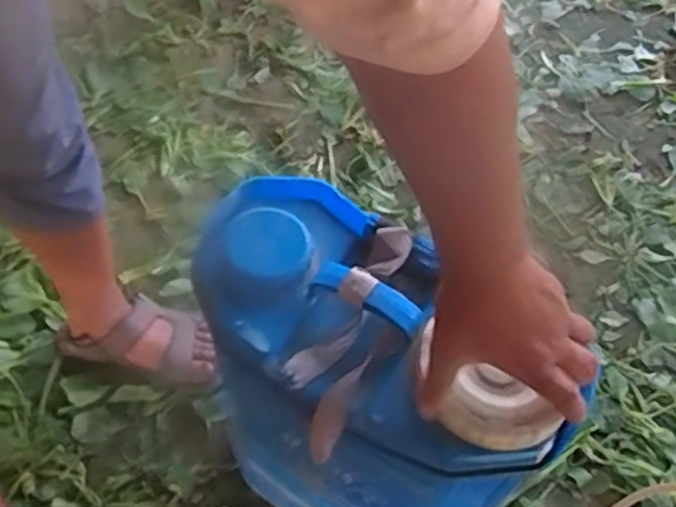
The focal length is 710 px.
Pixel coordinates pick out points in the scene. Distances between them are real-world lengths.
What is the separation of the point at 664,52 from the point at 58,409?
4.499 ft

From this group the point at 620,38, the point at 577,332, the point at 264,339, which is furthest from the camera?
the point at 620,38

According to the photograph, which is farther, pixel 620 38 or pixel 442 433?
pixel 620 38

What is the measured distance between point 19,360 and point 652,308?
0.987m

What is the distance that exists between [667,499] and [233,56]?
1034 mm

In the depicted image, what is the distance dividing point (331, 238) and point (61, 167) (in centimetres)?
35.8

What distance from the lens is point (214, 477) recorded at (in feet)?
3.236

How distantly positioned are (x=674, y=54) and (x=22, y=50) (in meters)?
1.345

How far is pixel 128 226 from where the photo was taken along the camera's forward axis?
1237mm

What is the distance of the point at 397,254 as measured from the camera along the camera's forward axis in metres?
0.632

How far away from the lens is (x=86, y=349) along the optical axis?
1058 mm

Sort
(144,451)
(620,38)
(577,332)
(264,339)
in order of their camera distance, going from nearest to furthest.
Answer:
(577,332), (264,339), (144,451), (620,38)

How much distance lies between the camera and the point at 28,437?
3.342 ft

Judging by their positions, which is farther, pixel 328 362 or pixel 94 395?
pixel 94 395

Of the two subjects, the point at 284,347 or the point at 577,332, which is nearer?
the point at 577,332

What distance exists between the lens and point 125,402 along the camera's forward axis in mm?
1030

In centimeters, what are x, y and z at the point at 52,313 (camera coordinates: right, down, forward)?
(-45.0, 9.2, 114.5)

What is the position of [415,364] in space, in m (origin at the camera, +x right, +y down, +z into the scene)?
(0.066, 0.093, 0.602)

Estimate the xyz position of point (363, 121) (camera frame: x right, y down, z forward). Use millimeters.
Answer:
(48, -246, 1291)

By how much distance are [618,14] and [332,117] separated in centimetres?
74.1

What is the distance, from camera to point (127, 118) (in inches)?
49.77

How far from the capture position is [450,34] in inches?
12.10

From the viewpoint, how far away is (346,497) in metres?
0.705
